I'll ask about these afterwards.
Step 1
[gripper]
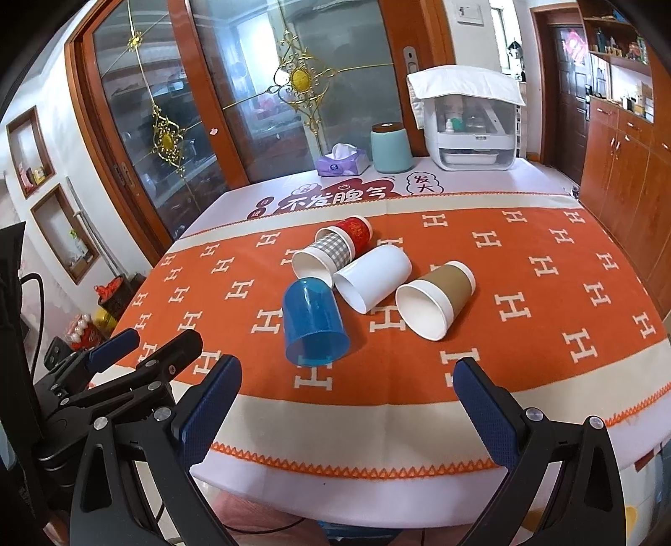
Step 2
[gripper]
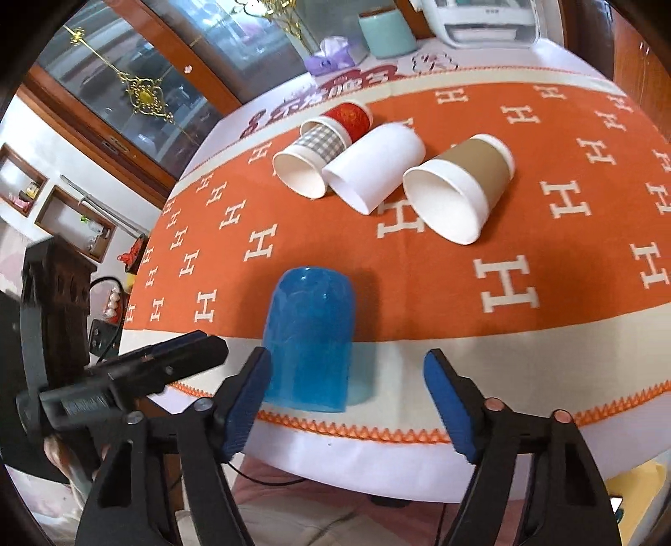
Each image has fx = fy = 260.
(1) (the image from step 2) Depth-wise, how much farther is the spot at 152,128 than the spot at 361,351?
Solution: 842 millimetres
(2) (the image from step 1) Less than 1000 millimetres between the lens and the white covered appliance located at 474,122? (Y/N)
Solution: Y
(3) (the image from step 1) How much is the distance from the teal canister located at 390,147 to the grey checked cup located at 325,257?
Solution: 443 millimetres
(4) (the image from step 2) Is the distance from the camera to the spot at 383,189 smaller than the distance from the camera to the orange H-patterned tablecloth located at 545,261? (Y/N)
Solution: N
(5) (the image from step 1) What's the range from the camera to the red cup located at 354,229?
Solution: 388 millimetres
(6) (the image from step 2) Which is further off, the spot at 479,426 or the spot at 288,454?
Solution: the spot at 288,454
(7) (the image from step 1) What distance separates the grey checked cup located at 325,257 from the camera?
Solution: 340 millimetres
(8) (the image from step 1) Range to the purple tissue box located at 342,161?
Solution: 671 millimetres
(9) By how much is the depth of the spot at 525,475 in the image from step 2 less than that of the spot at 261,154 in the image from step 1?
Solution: 696 millimetres
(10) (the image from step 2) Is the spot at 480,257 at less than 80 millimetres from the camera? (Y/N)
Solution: N
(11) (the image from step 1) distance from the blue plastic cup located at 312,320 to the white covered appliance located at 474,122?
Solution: 636 millimetres
